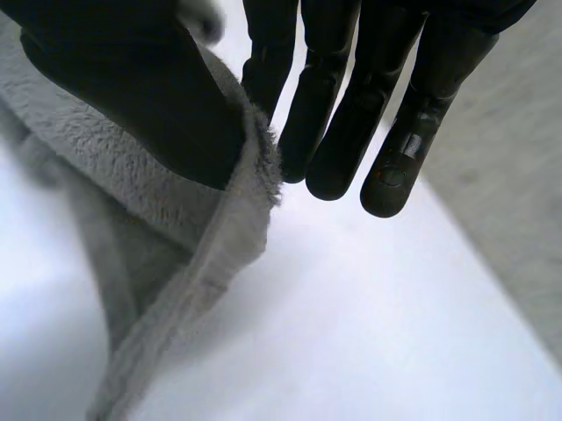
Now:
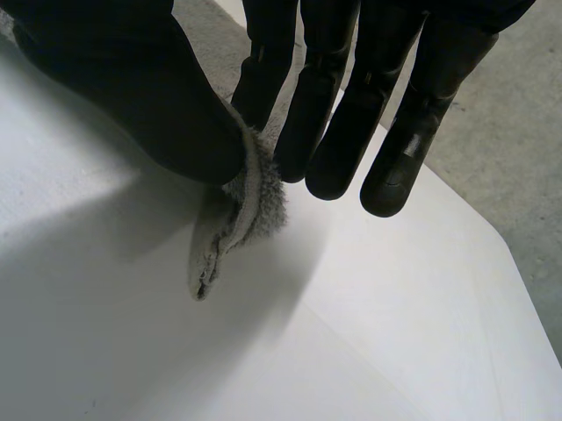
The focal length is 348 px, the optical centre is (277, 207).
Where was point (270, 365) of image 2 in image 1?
out of view
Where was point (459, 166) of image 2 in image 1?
[549, 320]
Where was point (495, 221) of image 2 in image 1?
out of view
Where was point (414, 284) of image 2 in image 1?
out of view
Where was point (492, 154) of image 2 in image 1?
out of view
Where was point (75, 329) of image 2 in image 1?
out of view
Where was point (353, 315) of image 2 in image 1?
out of view
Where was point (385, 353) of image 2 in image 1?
out of view
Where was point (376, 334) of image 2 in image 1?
out of view
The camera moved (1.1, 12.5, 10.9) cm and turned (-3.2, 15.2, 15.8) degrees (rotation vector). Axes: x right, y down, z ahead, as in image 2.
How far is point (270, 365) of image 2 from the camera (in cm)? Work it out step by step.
Same point in image 1: out of view, so can't triangulate
Depth by eye ≈ 14.2 cm
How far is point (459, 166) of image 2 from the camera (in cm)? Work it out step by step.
Same point in image 1: (549, 320)
Lens distortion: small
Corrected for the turn = (549, 320) rotated by (3.2, -15.2, -15.8) degrees = (436, 230)
Shift in y = 230 - 166 = 64 px
Pixels from centre = 230 - 207 = 23 px
Depth = (focal length × move down - pixels from centre × move ahead) / shift = (348 × 12.5 - 23 × 10.9) / 64 = (4350 - 250.7) / 64 = 4099.3 / 64 = 64.1 cm
